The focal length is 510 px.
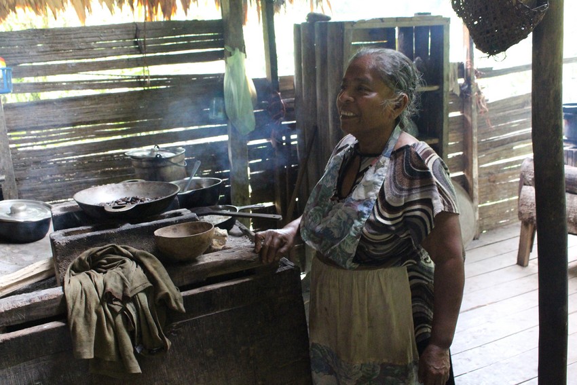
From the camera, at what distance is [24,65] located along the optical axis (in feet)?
12.9

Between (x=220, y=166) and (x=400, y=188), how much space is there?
3030 mm

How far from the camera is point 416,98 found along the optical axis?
2.10m

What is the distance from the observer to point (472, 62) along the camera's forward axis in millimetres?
5293

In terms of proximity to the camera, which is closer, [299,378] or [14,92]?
[299,378]

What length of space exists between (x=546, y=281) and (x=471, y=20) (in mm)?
1061

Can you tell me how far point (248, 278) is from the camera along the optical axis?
220 cm

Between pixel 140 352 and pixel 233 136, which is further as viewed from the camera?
pixel 233 136

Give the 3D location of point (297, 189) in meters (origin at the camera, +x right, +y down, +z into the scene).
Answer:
(0.08, -0.02, 4.68)

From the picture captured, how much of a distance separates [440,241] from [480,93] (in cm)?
411

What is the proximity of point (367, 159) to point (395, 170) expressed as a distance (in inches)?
6.8

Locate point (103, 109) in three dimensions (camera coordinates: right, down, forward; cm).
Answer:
(-151, -67, 420)

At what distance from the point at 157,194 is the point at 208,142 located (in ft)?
6.42

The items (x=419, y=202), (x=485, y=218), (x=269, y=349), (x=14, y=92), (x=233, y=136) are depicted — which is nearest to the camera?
(x=419, y=202)

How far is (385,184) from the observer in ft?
6.16

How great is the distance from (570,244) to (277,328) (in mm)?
4275

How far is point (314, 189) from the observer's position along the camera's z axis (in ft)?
7.21

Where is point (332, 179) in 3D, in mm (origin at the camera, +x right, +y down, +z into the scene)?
(183, -53, 2119)

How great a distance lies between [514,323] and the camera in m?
3.83

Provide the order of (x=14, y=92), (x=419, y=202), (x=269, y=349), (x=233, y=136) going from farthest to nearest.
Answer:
(x=233, y=136), (x=14, y=92), (x=269, y=349), (x=419, y=202)

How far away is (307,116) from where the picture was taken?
14.9 ft

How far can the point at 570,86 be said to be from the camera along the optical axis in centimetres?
652

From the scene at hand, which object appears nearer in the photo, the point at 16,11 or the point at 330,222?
the point at 330,222
